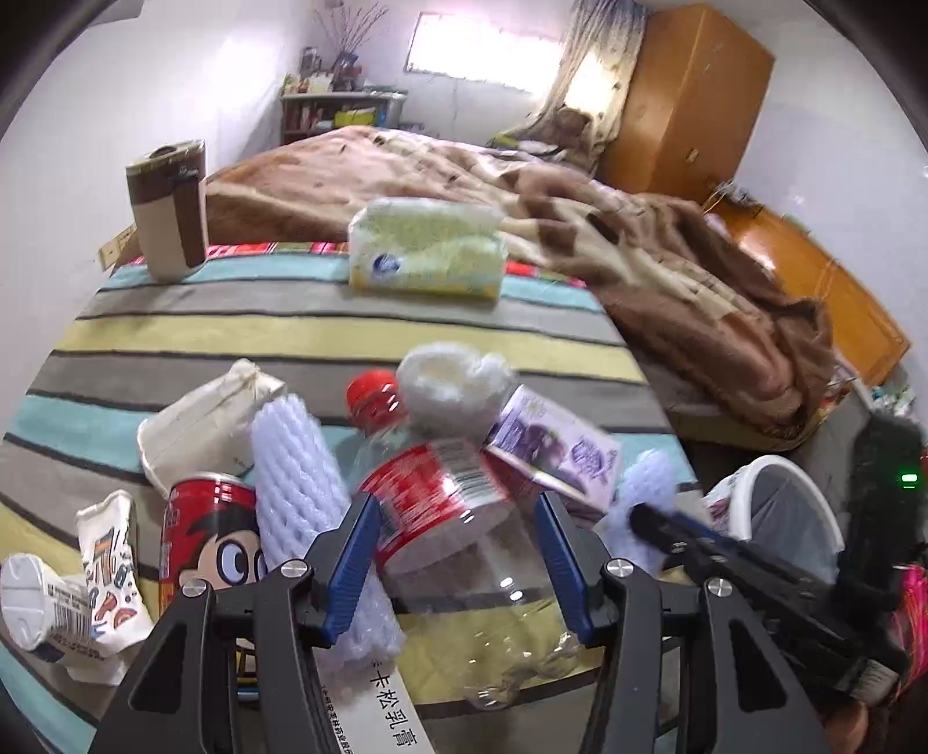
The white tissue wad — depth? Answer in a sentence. It's about 12.5 centimeters away.
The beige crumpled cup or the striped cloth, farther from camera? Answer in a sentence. The striped cloth is further away.
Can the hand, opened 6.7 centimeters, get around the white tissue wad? yes
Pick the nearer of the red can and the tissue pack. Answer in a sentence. The closer one is the red can.
